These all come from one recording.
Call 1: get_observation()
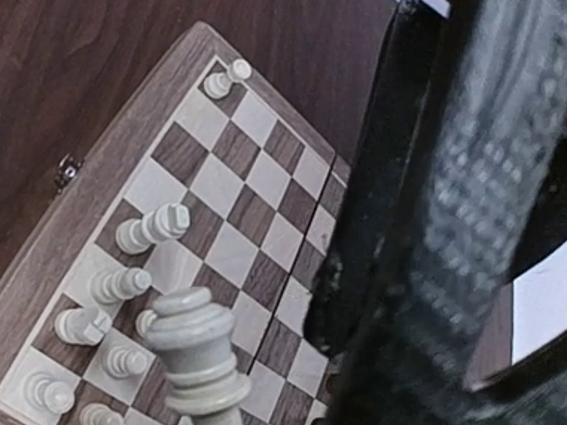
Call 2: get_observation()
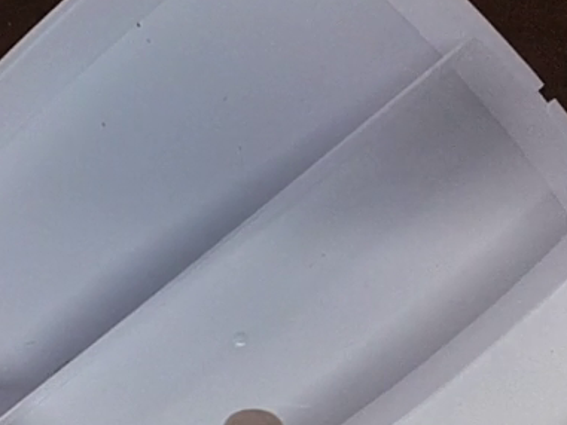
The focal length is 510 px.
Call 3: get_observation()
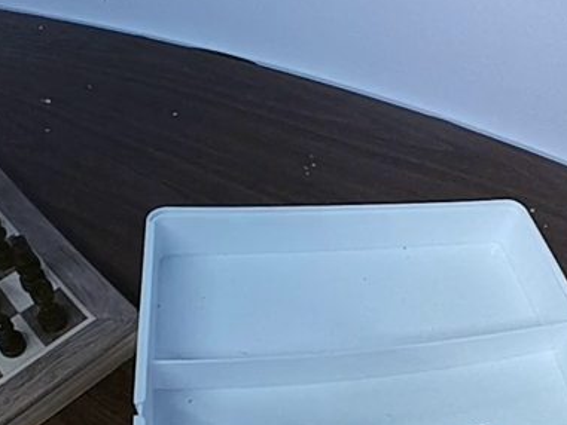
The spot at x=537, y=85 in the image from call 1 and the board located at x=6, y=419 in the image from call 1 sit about 0.234 m from each other.
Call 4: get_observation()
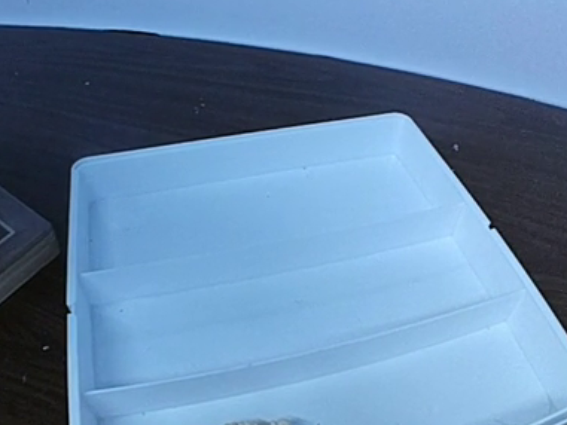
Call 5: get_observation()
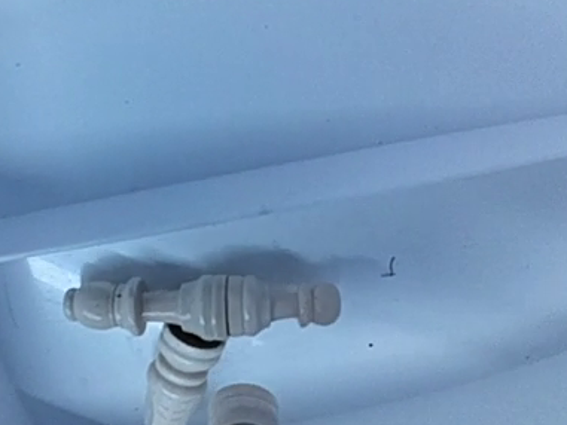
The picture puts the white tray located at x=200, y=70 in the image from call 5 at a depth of 0.113 m.
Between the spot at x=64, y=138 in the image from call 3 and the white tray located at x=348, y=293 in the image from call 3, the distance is 0.286 m.
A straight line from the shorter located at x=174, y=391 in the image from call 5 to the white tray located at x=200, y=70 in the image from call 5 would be 0.081 m long.
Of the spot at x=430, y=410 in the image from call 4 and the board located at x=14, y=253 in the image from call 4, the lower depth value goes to the spot at x=430, y=410 in the image from call 4.
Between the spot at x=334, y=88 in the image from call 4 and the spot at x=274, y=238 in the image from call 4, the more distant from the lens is the spot at x=334, y=88 in the image from call 4.
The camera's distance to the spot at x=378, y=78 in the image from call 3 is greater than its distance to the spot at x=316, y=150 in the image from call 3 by 0.091 m.
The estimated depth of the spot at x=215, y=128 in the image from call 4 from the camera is 0.456 m.
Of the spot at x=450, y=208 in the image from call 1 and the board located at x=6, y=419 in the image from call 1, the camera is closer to the spot at x=450, y=208 in the image from call 1.
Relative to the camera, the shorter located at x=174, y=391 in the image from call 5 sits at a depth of 0.124 m.
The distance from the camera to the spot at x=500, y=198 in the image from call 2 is 0.181 m.
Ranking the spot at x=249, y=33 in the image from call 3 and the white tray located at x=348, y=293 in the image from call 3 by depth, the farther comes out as the spot at x=249, y=33 in the image from call 3.
